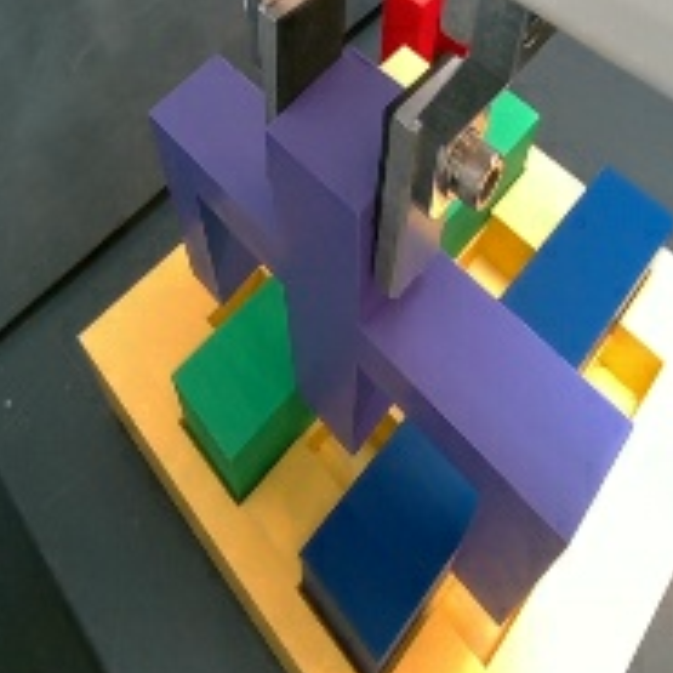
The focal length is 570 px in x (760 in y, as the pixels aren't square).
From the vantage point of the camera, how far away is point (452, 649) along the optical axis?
8.15 inches

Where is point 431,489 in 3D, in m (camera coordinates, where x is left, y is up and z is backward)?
(-0.033, -0.040, -0.203)

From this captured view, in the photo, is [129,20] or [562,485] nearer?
[562,485]

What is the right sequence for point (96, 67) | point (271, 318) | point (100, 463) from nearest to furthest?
point (271, 318) → point (100, 463) → point (96, 67)

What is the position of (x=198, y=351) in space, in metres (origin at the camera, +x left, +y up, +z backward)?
(0.054, -0.004, -0.221)

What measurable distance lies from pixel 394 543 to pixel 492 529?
0.041m

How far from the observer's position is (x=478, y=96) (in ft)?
0.371

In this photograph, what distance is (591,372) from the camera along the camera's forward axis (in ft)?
0.937

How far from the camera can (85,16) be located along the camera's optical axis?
0.326 m

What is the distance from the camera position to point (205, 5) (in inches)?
14.40

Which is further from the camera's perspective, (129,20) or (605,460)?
(129,20)

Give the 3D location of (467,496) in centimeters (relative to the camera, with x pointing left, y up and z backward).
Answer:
(-4.6, -4.2, -20.2)

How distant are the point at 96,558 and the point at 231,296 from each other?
0.114 m

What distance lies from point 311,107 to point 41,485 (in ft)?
0.729

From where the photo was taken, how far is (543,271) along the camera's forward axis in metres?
0.244

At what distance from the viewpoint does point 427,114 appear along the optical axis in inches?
4.52

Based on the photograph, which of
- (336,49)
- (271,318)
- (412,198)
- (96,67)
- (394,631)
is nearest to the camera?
(412,198)

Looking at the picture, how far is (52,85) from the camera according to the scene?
319mm

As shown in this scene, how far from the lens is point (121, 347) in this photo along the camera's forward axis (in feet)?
0.839

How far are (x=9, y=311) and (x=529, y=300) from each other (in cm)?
27.7

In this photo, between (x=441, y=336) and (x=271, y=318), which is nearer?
(x=441, y=336)

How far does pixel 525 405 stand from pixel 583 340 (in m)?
0.093

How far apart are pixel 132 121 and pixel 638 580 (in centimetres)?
31.9
